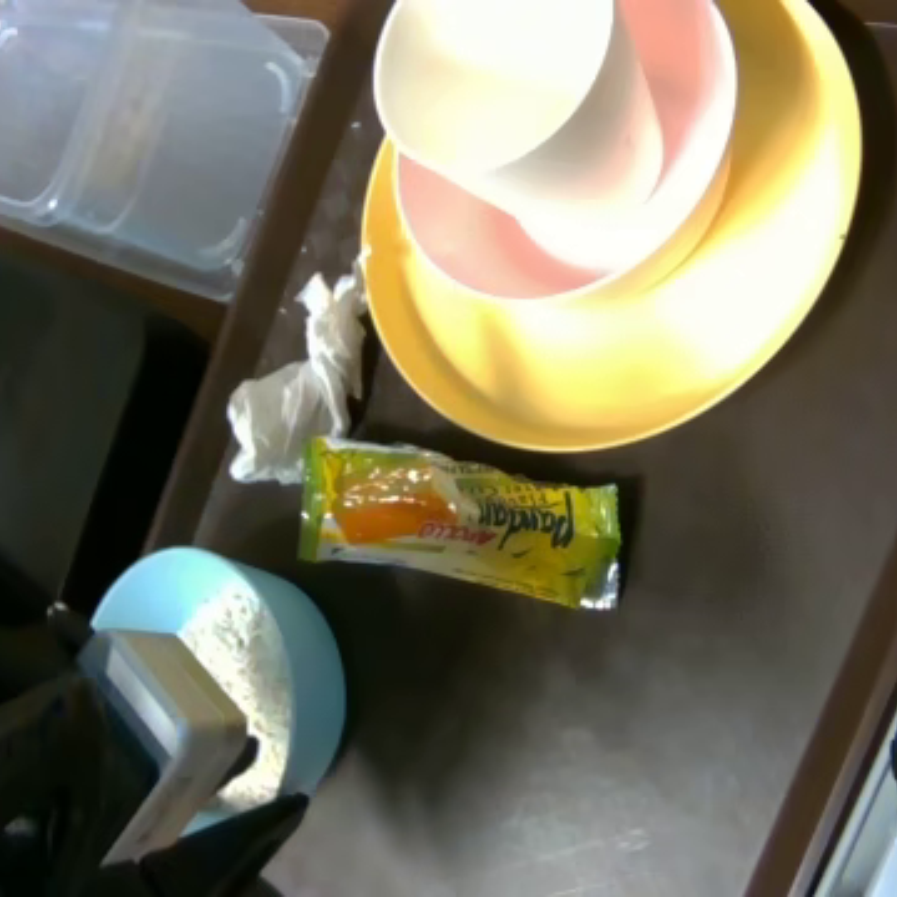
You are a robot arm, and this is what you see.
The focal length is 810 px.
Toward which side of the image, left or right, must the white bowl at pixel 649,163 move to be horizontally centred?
Left

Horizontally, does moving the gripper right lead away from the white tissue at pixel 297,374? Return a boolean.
True

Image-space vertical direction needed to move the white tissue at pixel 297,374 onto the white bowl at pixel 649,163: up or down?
Up

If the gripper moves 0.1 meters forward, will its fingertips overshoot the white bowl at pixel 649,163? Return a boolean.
False

